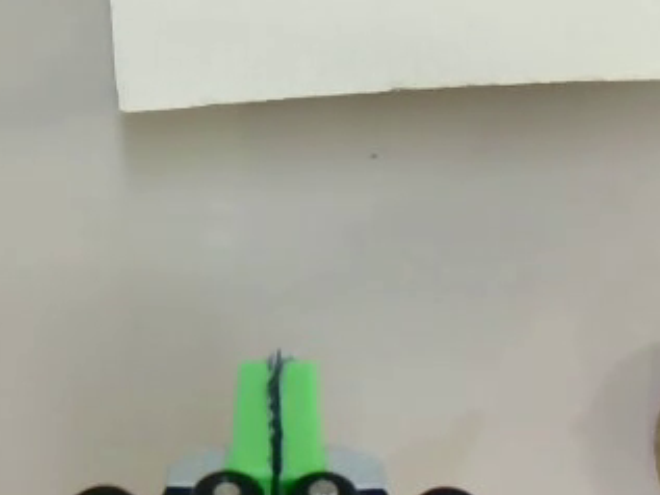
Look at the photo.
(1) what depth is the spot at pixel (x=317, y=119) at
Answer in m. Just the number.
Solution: 0.391
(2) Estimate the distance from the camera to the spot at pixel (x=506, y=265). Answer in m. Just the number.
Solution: 0.406
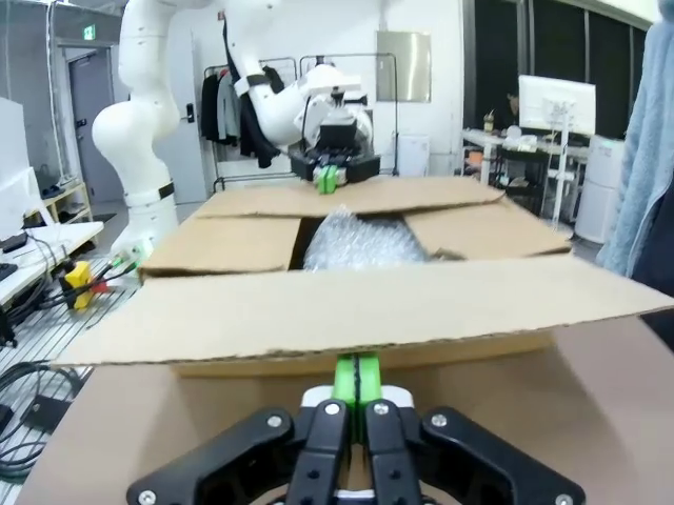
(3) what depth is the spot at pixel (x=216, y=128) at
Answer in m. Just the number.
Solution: 3.581
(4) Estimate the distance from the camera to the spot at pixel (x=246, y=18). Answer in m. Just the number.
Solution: 0.553
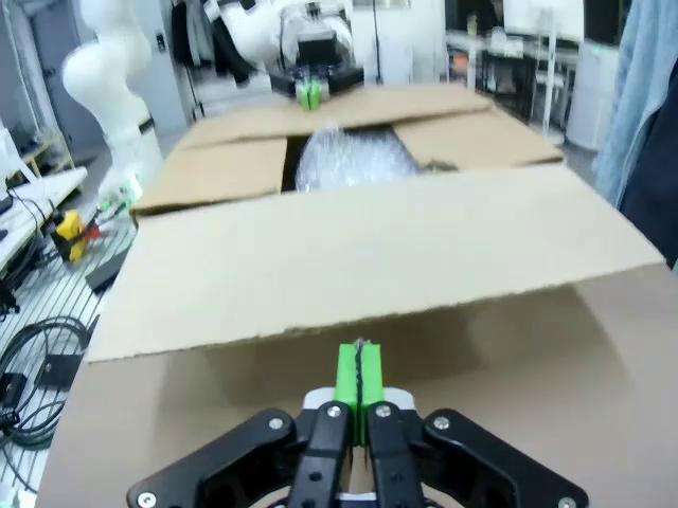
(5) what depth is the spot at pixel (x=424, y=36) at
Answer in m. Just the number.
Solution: 3.502
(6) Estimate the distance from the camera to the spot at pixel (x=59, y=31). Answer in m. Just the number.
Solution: 2.857
